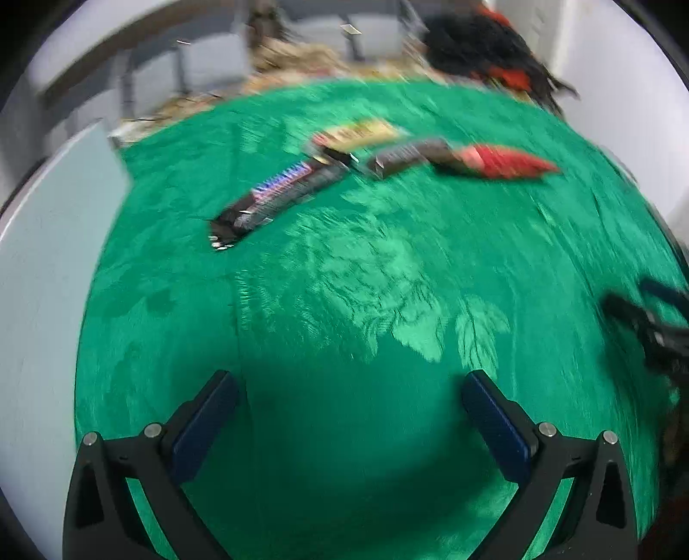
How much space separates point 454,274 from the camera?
141 mm

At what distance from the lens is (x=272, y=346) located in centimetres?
12.1

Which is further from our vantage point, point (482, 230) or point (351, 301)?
point (482, 230)

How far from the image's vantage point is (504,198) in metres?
0.180

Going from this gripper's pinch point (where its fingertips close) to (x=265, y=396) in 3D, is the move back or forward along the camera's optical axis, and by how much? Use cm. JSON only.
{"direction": "back", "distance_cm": 2.2}

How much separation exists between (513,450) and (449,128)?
0.311m

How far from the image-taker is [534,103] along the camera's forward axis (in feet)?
1.423

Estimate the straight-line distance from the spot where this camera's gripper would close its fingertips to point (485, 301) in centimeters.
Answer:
8.1

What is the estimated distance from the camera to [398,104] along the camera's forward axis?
0.929 feet

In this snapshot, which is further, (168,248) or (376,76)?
(376,76)

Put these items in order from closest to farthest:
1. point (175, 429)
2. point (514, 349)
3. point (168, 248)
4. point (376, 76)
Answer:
point (175, 429) → point (514, 349) → point (168, 248) → point (376, 76)

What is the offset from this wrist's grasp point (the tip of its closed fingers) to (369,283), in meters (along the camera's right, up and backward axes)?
(0.011, 0.041, -0.007)

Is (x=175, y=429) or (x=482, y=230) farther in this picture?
(x=482, y=230)

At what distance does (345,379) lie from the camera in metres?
0.113

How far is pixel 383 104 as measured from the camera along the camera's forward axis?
282 millimetres

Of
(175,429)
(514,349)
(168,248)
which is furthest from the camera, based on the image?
(168,248)

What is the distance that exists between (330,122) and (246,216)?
6.98 inches

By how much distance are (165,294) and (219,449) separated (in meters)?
0.099

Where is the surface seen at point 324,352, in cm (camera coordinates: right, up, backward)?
(-1.1, -2.6, -11.9)

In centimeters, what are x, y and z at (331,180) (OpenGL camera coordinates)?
(-1.2, 8.3, -18.0)

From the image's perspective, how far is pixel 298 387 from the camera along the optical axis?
0.364 ft

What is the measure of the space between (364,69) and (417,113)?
0.745 m

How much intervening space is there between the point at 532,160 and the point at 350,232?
0.602ft

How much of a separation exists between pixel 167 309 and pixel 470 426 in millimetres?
172

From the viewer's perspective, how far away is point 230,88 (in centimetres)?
64.9

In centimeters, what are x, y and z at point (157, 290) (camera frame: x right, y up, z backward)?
(-12.2, 0.3, -13.8)

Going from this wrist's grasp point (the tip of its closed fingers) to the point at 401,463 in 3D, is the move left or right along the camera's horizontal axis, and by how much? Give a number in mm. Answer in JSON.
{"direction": "right", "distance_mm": 23}
